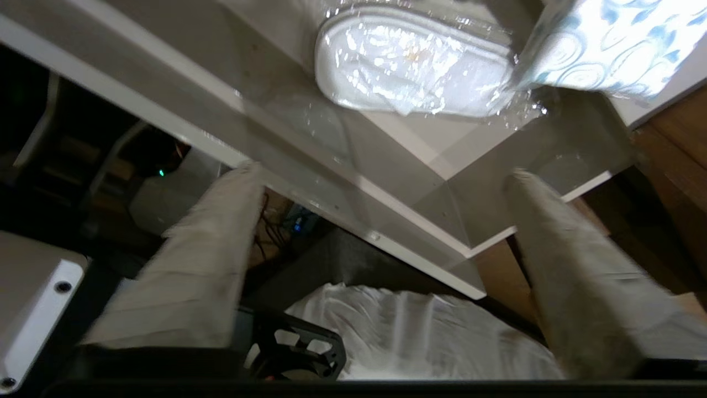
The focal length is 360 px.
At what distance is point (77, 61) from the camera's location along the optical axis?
23.5 cm

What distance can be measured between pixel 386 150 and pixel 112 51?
33.6 centimetres

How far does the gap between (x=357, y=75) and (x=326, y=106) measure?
5.5 centimetres

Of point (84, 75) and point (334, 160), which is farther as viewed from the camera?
point (334, 160)

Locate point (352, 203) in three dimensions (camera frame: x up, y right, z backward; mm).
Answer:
(-4, -5, -389)

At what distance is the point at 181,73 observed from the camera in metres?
0.305

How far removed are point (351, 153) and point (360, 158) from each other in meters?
0.015

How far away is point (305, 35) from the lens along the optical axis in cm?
43.7

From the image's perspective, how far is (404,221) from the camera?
45.5 cm

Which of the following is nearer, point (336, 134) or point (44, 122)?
point (336, 134)

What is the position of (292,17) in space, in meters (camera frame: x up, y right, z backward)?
(0.217, -0.077, -0.424)

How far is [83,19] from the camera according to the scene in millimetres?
259

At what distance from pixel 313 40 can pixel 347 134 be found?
0.406ft

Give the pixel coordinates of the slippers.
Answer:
(415, 66)

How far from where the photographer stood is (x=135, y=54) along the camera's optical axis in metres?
0.276

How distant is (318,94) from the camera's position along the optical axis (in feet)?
1.498

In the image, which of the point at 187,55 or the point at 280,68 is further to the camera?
the point at 280,68

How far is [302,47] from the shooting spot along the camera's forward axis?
17.53 inches
